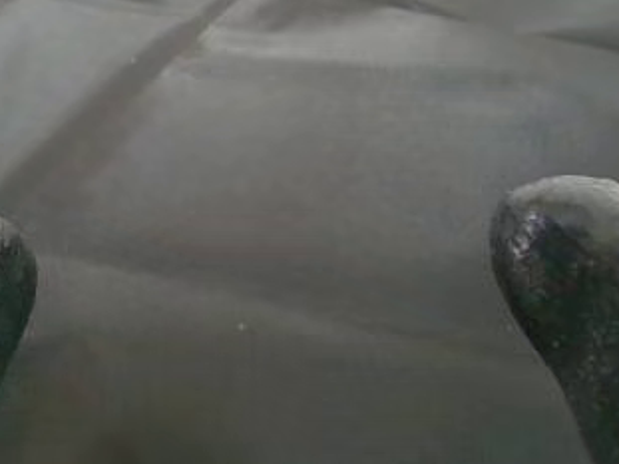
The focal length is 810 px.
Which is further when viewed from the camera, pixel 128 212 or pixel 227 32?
pixel 227 32

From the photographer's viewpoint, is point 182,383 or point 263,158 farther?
point 263,158

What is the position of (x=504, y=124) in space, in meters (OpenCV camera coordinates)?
(0.046, -0.026, 0.201)

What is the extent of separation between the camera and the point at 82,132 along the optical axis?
19.0 cm

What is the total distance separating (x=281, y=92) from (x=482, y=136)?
54 millimetres

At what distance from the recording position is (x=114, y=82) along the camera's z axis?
0.706 feet

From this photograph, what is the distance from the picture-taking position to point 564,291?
9.2cm

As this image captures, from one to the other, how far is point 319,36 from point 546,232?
0.547 feet

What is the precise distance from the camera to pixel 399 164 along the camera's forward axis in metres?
0.185

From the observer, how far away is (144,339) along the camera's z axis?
134 mm

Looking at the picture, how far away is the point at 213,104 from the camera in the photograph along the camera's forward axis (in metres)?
0.209

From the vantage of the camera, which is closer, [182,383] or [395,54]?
[182,383]

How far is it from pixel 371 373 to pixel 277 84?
0.110 meters

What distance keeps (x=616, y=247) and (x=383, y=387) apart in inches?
2.16

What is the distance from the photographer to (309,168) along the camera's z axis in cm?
18.2

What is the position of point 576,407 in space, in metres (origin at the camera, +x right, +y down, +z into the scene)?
(0.028, 0.018, 0.092)

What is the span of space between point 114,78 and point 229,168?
0.058 m

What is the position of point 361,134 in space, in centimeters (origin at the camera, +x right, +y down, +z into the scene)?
(1.2, -2.4, 19.6)

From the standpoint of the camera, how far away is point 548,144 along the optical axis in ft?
0.636

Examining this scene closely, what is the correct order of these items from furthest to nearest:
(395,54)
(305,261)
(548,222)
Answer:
(395,54) > (305,261) > (548,222)

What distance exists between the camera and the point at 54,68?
0.712 ft

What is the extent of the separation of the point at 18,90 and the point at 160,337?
0.103 meters

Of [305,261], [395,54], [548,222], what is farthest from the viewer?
[395,54]
